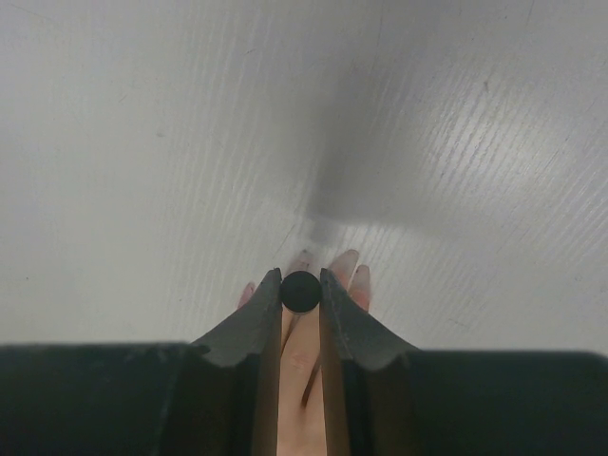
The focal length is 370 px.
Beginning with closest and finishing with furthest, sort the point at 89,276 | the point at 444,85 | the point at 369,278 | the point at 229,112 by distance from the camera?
the point at 444,85, the point at 229,112, the point at 369,278, the point at 89,276

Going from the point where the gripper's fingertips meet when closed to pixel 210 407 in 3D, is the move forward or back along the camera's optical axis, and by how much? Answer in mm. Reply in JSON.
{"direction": "back", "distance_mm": 104}

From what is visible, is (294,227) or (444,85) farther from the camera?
(294,227)

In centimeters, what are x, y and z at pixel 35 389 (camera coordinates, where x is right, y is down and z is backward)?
(-2.3, 1.3, -3.2)

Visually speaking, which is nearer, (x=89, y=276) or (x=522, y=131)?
(x=522, y=131)

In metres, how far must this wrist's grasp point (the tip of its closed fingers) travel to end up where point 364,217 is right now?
0.044

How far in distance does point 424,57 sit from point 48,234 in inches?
8.80

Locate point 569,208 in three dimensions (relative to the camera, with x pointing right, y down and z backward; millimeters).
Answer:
(108, -10, -150)

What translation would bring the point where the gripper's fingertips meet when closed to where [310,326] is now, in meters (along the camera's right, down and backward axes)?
(0.004, 0.030, -0.040)

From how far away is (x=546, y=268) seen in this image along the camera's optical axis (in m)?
0.163

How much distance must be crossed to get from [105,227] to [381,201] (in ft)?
0.499

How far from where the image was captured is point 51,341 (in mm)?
265

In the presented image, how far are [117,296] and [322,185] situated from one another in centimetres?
15.2

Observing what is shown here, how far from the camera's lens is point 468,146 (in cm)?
14.8

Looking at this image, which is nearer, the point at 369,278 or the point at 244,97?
the point at 244,97

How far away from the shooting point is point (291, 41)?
145 millimetres

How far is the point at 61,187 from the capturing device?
201 millimetres

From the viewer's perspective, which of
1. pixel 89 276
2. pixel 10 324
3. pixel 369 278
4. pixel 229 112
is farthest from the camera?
pixel 10 324

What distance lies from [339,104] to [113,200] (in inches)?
5.13

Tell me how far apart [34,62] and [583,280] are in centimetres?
27.0

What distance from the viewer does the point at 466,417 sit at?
3.0 cm

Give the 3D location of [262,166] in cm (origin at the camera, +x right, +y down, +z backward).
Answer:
(-1.9, -3.0, -17.1)

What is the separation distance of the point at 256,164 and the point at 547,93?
118mm

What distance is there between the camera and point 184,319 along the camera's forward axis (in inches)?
8.88

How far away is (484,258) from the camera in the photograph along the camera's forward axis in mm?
167

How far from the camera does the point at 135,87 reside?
167 mm

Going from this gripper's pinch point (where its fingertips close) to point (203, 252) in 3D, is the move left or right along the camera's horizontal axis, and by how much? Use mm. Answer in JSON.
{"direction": "left", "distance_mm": 53}
